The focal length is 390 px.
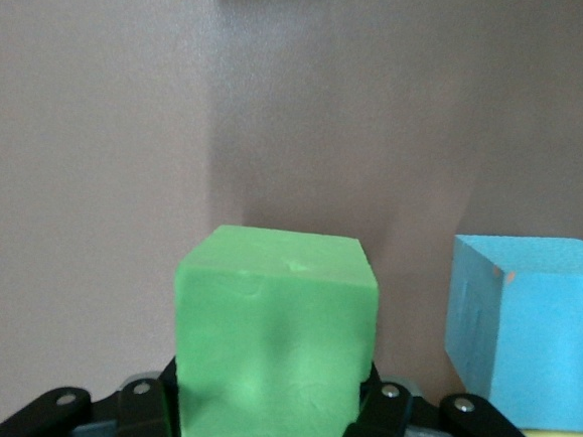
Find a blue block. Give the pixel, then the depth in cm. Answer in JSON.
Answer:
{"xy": [535, 345], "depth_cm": 13.7}

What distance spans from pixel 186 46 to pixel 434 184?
132mm

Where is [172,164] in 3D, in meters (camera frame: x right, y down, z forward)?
(-0.057, -0.026, 0.188)

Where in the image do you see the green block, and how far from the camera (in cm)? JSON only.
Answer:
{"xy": [273, 354], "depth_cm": 11.7}

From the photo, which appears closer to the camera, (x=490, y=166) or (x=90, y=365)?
(x=490, y=166)

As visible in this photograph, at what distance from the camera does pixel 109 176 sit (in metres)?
0.19

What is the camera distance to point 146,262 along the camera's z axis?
197 mm

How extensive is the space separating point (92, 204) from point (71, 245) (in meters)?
0.02

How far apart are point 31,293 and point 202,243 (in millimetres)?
124

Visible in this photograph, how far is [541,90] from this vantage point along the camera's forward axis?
0.17 meters

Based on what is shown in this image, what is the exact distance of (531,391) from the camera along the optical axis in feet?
0.46

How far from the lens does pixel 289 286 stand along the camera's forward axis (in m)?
0.11

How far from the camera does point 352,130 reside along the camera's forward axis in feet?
0.60

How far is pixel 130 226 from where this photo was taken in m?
0.19

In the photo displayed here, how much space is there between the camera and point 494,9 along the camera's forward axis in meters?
0.17

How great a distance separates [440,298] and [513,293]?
6.2cm

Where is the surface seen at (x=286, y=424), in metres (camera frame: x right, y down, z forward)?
(-0.002, 0.064, 0.120)

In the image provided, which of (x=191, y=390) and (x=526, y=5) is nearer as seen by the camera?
(x=191, y=390)

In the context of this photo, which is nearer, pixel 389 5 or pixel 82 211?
pixel 389 5
